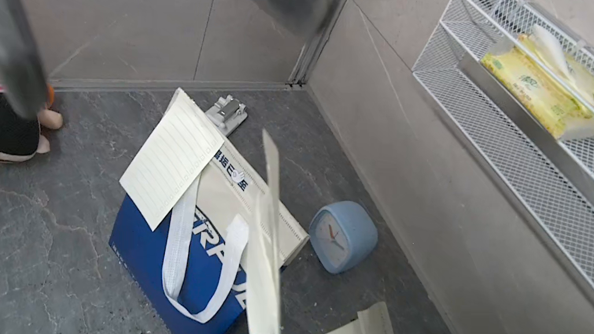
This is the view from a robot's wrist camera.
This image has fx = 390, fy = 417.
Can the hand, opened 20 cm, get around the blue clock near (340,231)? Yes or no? yes
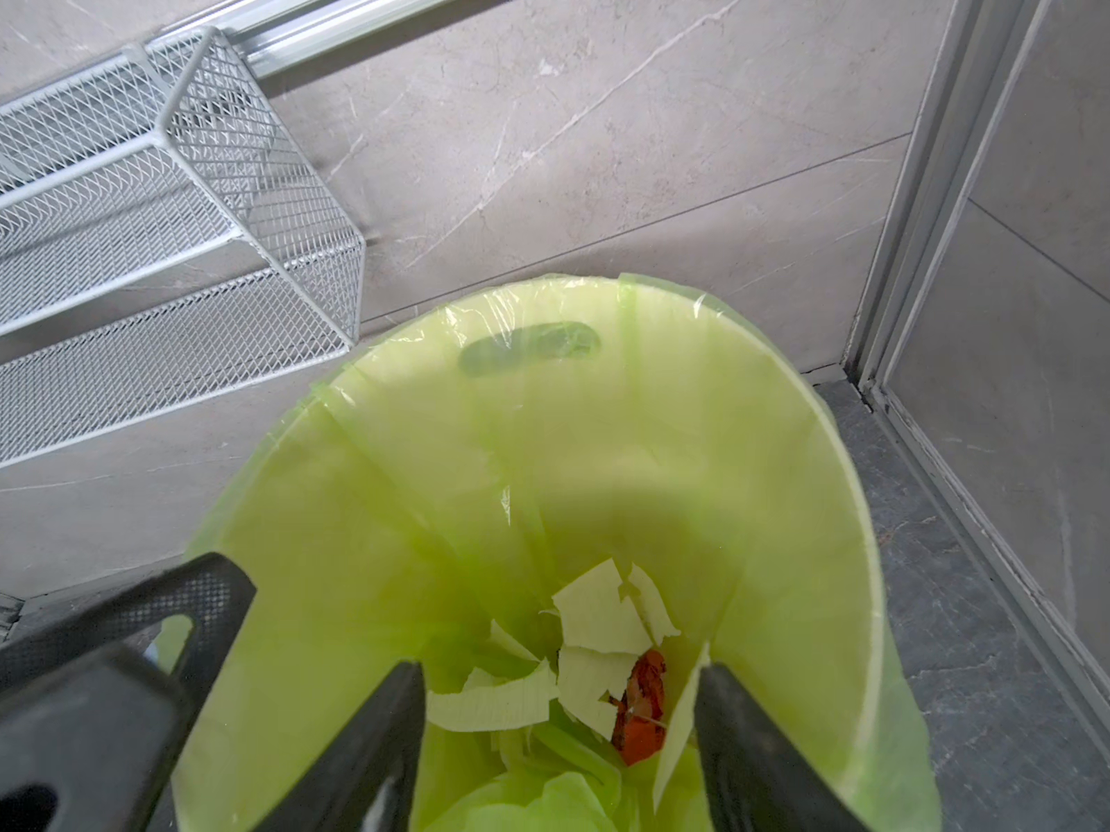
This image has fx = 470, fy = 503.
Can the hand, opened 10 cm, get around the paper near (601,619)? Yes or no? yes
